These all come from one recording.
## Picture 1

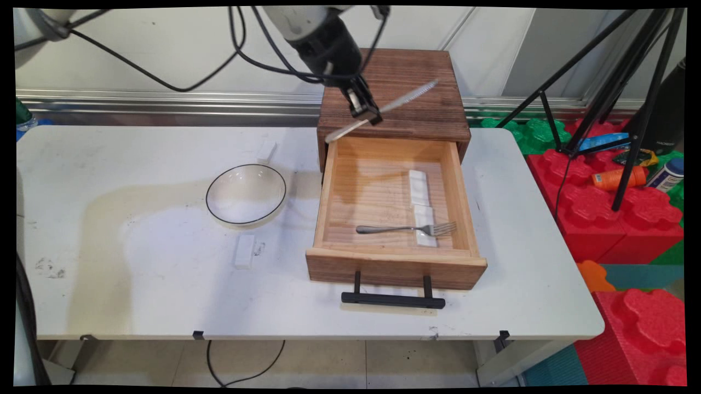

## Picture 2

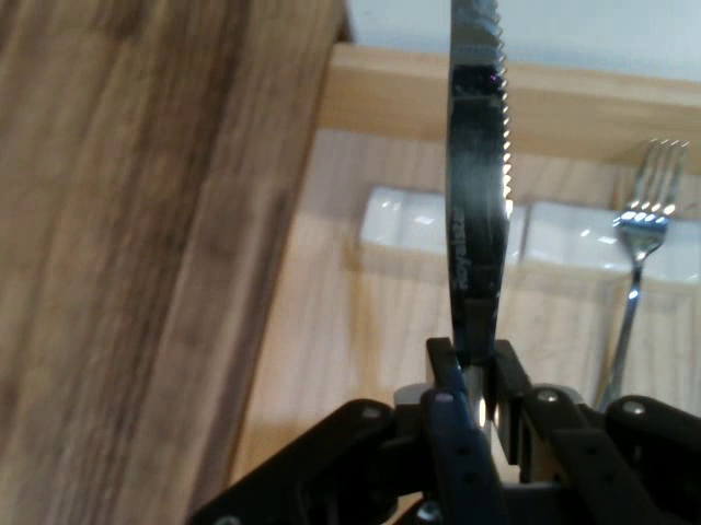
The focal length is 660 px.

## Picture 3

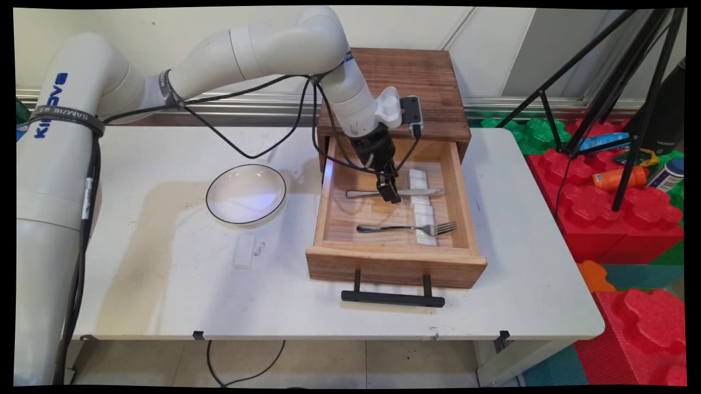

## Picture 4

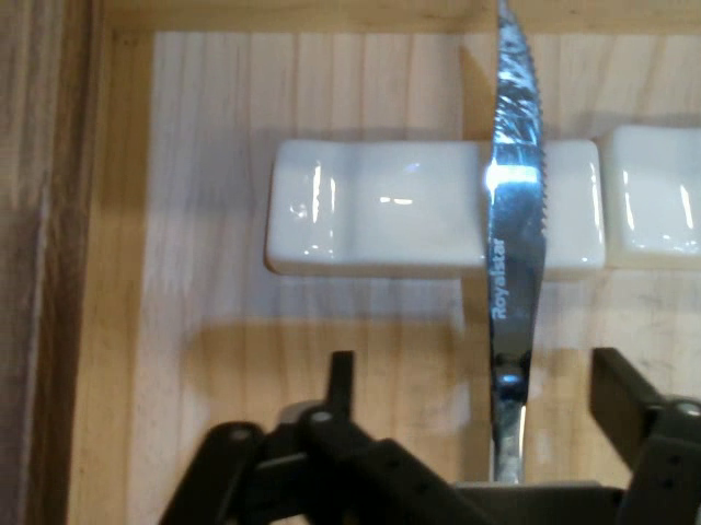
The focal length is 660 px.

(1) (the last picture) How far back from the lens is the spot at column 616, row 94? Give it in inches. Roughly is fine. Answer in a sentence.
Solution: The distance from the camera to the spot at column 616, row 94 is 9 inches.
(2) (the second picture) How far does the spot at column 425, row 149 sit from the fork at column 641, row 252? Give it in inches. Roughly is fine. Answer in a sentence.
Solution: Taking depth into account, the fork at column 641, row 252 and the spot at column 425, row 149 are 6 inches apart.
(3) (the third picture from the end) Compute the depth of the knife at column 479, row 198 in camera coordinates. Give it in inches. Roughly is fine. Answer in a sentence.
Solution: In camera coordinates, the knife at column 479, row 198 has a depth of 6 inches.
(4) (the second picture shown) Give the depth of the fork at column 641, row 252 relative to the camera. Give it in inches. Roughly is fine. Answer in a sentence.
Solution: The camera sees the fork at column 641, row 252 at a depth of 16 inches.
